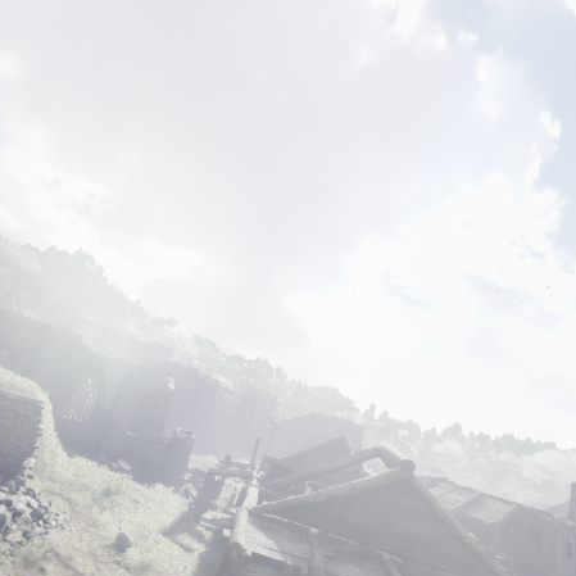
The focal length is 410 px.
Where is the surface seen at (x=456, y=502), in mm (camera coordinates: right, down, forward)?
(11634, 15151, 29971)

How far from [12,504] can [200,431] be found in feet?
141

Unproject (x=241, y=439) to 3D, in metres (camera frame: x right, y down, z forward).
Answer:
(-8.06, 25.48, 68.25)

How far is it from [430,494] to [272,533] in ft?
16.4

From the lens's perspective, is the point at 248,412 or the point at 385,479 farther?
the point at 248,412

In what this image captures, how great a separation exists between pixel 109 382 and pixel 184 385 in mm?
9087

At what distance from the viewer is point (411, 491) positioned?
13177 millimetres

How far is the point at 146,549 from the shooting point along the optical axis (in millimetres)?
15139

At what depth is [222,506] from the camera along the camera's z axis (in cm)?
2666

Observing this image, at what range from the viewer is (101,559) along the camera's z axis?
13.1 metres

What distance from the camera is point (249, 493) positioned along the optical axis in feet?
49.1

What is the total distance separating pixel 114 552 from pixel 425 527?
34.3ft

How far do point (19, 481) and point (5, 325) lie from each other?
12.4m

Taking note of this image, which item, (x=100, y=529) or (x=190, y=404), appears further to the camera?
(x=190, y=404)

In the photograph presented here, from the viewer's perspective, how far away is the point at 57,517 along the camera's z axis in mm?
13804

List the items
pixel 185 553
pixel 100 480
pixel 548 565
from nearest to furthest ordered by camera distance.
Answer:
pixel 185 553 → pixel 100 480 → pixel 548 565

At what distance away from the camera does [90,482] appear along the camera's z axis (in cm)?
1919

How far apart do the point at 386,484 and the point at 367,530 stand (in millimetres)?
1505

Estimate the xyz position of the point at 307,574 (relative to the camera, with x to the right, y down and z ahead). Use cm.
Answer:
(42, 718, 1034)

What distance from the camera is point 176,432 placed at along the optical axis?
92.1ft

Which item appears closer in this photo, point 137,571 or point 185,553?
point 137,571

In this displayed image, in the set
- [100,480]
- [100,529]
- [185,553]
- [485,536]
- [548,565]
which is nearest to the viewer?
[100,529]

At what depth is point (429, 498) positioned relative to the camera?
12997 millimetres
